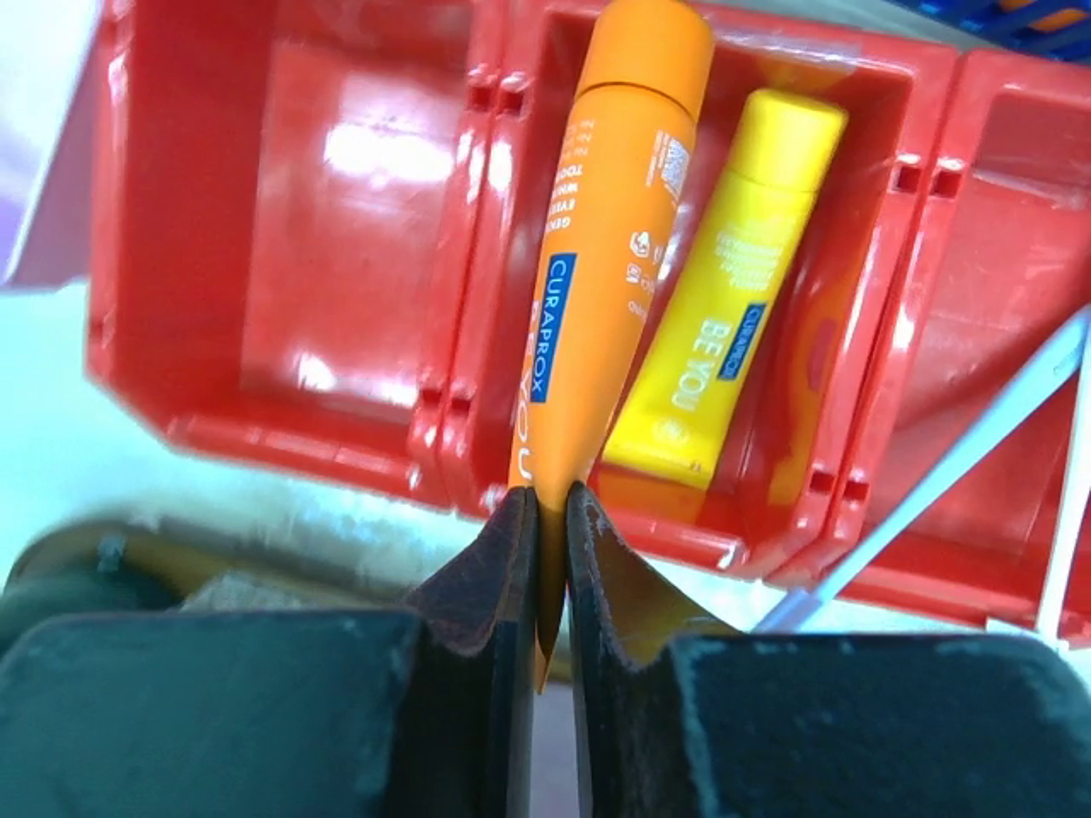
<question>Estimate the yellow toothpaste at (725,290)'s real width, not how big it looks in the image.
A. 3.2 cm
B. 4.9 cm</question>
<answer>A</answer>
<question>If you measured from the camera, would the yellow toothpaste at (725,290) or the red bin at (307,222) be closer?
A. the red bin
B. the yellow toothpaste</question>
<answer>B</answer>
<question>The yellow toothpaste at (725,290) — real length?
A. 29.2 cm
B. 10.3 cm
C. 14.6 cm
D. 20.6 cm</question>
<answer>C</answer>
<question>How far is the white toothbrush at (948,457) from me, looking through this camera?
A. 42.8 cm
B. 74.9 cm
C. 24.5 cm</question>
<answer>C</answer>
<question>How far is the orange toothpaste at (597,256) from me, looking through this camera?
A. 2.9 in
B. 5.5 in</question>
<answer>B</answer>
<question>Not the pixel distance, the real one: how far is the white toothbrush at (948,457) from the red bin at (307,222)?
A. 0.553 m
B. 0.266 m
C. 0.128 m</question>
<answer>B</answer>
